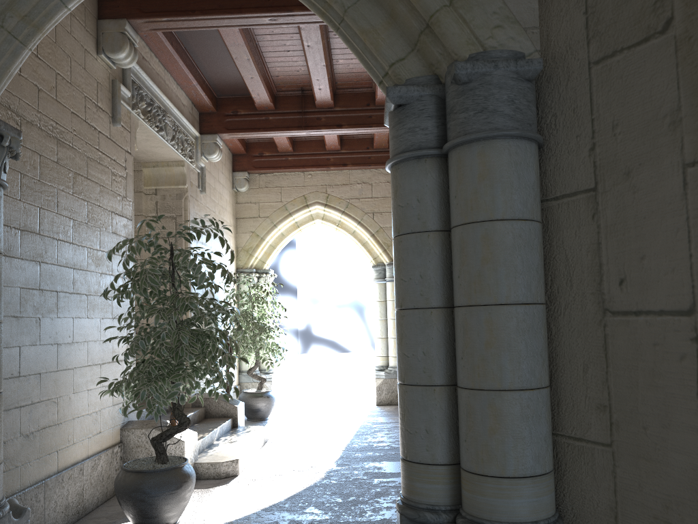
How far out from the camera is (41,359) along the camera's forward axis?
298 cm

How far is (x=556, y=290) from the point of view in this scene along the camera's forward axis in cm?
175

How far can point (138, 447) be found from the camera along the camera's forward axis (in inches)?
152

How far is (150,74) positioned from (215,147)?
1.36 metres

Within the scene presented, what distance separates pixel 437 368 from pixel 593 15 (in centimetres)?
107

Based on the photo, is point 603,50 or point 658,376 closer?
point 658,376

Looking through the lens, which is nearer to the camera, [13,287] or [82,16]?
[13,287]

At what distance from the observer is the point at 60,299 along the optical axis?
10.4ft

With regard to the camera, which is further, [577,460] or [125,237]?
[125,237]

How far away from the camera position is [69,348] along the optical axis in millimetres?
3252

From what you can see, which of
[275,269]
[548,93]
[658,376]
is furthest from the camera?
[275,269]

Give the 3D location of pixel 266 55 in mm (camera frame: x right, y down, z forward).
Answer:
(-706, -2013, 5187)

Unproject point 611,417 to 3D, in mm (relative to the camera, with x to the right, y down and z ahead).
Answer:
(685, 332, 1579)

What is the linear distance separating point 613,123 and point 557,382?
2.37ft

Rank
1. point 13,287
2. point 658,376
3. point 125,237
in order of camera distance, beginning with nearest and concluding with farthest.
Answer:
point 658,376 → point 13,287 → point 125,237

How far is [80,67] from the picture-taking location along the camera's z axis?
11.5 feet

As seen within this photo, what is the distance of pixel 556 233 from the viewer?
1.75 metres

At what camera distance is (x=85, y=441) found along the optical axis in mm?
3404

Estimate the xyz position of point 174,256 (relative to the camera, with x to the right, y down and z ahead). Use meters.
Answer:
(-0.90, -0.17, 3.11)

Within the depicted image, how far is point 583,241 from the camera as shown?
1.66 metres

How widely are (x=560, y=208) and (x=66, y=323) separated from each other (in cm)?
263

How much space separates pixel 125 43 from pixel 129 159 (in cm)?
78

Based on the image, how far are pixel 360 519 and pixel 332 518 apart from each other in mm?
154
